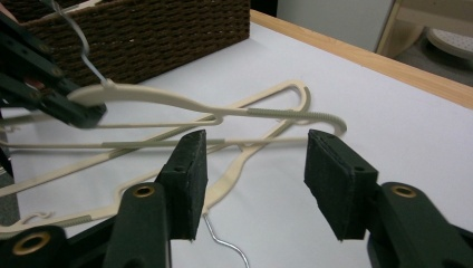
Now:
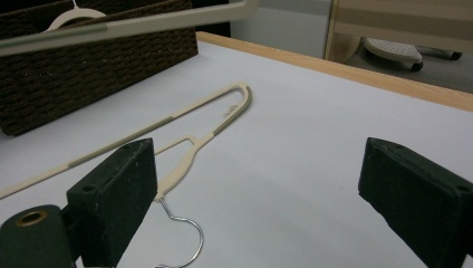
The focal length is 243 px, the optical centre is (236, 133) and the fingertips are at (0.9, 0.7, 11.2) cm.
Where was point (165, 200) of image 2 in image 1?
[209, 217]
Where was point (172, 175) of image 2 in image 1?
[217, 187]
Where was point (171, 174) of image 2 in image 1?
[216, 186]
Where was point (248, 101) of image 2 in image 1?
[306, 105]
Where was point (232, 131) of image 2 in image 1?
[285, 140]
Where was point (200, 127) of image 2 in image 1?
[250, 131]
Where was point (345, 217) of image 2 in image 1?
out of view
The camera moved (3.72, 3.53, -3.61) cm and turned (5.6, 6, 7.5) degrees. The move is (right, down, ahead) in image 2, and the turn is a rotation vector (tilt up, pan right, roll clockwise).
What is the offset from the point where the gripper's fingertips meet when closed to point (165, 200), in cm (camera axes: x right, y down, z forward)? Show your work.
Same point in image 1: (209, 217)
Lens distortion: small
Corrected for the turn = (209, 217) rotated by (-5.6, -6, -7.5) degrees = (195, 251)
Disparity in y = 251 - 200 = 51 px
Pixels from centre = 251 - 133 = 118 px
Depth = (focal length × move down - pixels from centre × move ahead) / disparity = (243 × 3.53 - 118 × (-3.61)) / 51 = (857.79 - (-425.98)) / 51 = 1283.77 / 51 = 25.2 cm
Right of the camera = (x - centre x) × depth / focal length = (165 - 236) × 25.2 / 243 = -7.4 cm
Down from the camera = (y - centre y) × depth / focal length = (200 - 133) × 25.2 / 243 = 6.9 cm
Offset = (right, down, depth) - fingertips = (-7.4, 6.9, 25.2) - (0.9, 0.7, 11.2) = (-8.3, 6.2, 14.0) cm
Is that point where the fingertips would close? no
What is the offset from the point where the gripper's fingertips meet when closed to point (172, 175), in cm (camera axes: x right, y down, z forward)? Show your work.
Same point in image 1: (217, 187)
Lens distortion: small
Corrected for the turn = (217, 187) rotated by (-5.6, -6, -7.5) degrees = (199, 217)
Disparity in y = 217 - 175 = 42 px
Pixels from centre = 217 - 133 = 84 px
Depth = (focal length × move down - pixels from centre × move ahead) / disparity = (243 × 3.53 - 84 × (-3.61)) / 42 = (857.79 - (-303.24)) / 42 = 1161.03 / 42 = 27.6 cm
Right of the camera = (x - centre x) × depth / focal length = (172 - 236) × 27.6 / 243 = -7.3 cm
Down from the camera = (y - centre y) × depth / focal length = (175 - 133) × 27.6 / 243 = 4.8 cm
Offset = (right, down, depth) - fingertips = (-7.3, 4.8, 27.6) - (0.9, 0.7, 11.2) = (-8.2, 4.1, 16.4) cm
Is that point where the fingertips would close? no
